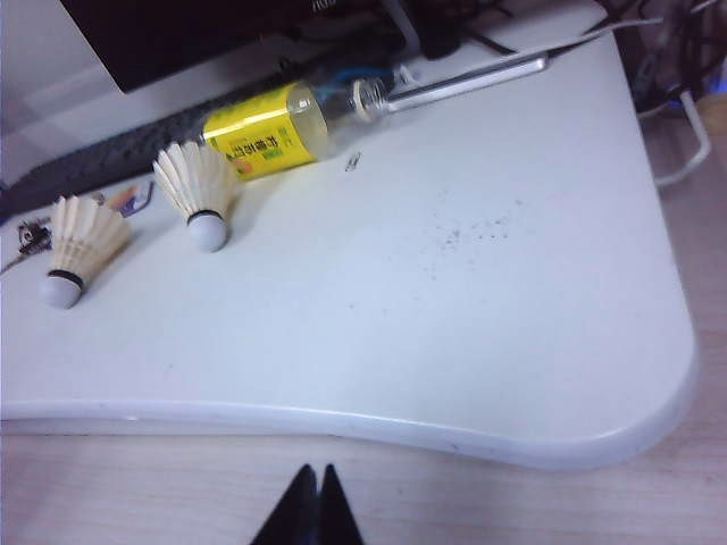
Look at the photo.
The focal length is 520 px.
do i go right to grab the yellow label?
No
Relative to where the hand is now, is the bottle near <284, 127> left or right?
Left
Along the gripper's forward direction, how far do the fingertips have left to the bottle near <284, 127>?
Around 34.7 cm
In this picture, how far from the camera is the yellow label?
Around 42.2 cm
